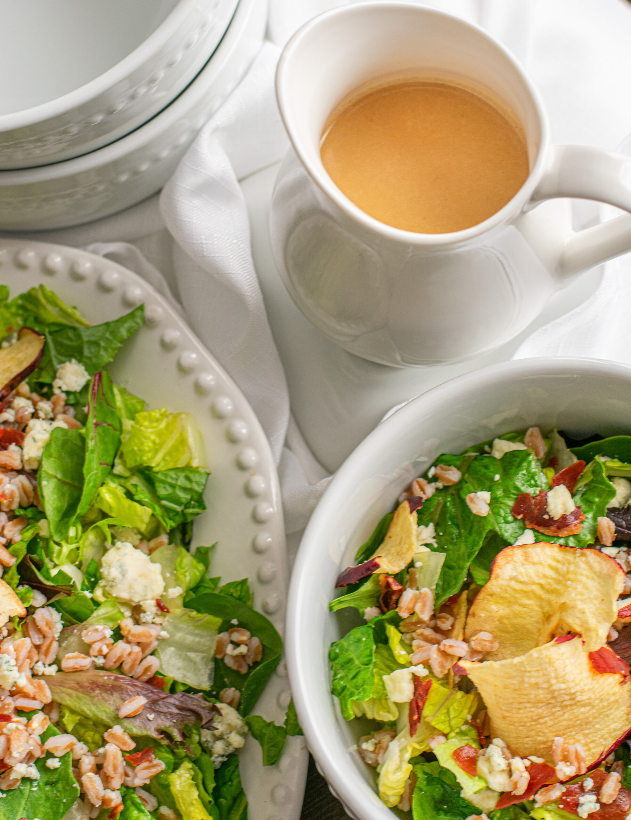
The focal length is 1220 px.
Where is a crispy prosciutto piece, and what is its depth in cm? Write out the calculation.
Position in the image: (542, 517)
Opposite edges: (514, 504), (581, 529)
Size in the image = sqrt((581 - 514)**2 + (529 - 504)**2) = 72 px
Actual size ~ 2.4 cm
Distance from the camera = focal length * actual size / size in the image = 1220 * 2.4 / 72 = 40.7 cm
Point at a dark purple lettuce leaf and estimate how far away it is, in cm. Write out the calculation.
Position in the image: (118, 690)
Opposite edges: (46, 681), (211, 722)
Size in the image = sqrt((211 - 46)**2 + (722 - 681)**2) = 170 px
Actual size ~ 6.0 cm
Distance from the camera = focal length * actual size / size in the image = 1220 * 6.0 / 170 = 43.1 cm
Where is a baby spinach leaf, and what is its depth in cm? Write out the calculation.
Position in the image: (98, 438)
Opposite edges: (82, 514), (106, 371)
Size in the image = sqrt((106 - 82)**2 + (514 - 371)**2) = 145 px
Actual size ~ 5.4 cm
Distance from the camera = focal length * actual size / size in the image = 1220 * 5.4 / 145 = 45.4 cm
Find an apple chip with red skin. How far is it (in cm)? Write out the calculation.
Position in the image: (546, 599)
Opposite edges: (466, 620), (624, 579)
Size in the image = sqrt((624 - 466)**2 + (620 - 579)**2) = 163 px
Actual size ~ 5.2 cm
Distance from the camera = focal length * actual size / size in the image = 1220 * 5.2 / 163 = 38.9 cm
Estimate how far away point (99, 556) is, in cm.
45.6
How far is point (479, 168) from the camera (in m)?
0.398
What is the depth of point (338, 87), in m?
0.402
